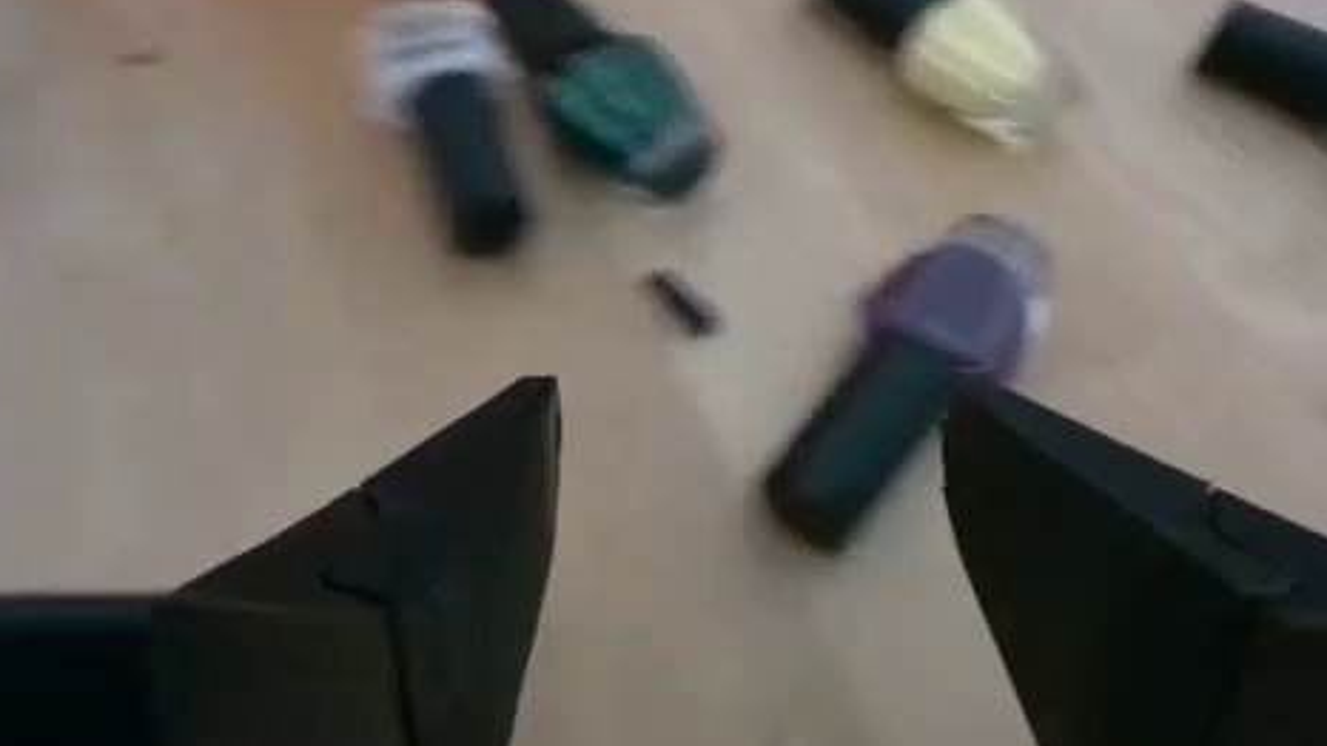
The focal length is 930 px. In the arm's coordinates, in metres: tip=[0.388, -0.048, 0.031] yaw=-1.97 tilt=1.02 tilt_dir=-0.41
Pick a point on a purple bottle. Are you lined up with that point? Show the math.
Purple bottle: pixel (958, 306)
Where the gripper would land if lowered straight down: (726, 515)
Error right in the picture ≈ 0.034 m
Error up in the picture ≈ 0.026 m
Picture right, in the arm's axes = (cos(yaw), sin(yaw)) = (cos(-1.97), sin(-1.97)) = (-0.389, -0.921)
Picture up, in the arm's axes = (-sin(yaw), cos(yaw)) = (0.921, -0.389)
Move = error right · picture right + error up · picture up = 0.034 · (-0.389, -0.921) + 0.026 · (0.921, -0.389) = (0.011, -0.041) m
New position = tip + move = (0.388, -0.048) + (0.011, -0.041) = (0.399, -0.089) m
Length of the move = √(0.011² + (-0.041)²) = 0.042 m
Lined up (within 0.02 m)? 0.042 ≥ 0.02, so no
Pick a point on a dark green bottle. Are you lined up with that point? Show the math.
Dark green bottle: pixel (610, 89)
Where the gripper would land if lowered straight down: (726, 515)
Error right in the picture ≈ -0.019 m
Error up in the picture ≈ 0.070 m
Picture right, in the arm's axes = (cos(yaw), sin(yaw)) = (cos(-1.97), sin(-1.97)) = (-0.389, -0.921)
Picture up, in the arm's axes = (-sin(yaw), cos(yaw)) = (0.921, -0.389)
Move = error right · picture right + error up · picture up = -0.019 · (-0.389, -0.921) + 0.070 · (0.921, -0.389) = (0.072, -0.010) m
New position = tip + move = (0.388, -0.048) + (0.072, -0.010) = (0.460, -0.058) m
Length of the move = √(0.072² + (-0.010)²) = 0.073 m
Lined up (within 0.02 m)? 0.073 ≥ 0.02, so no
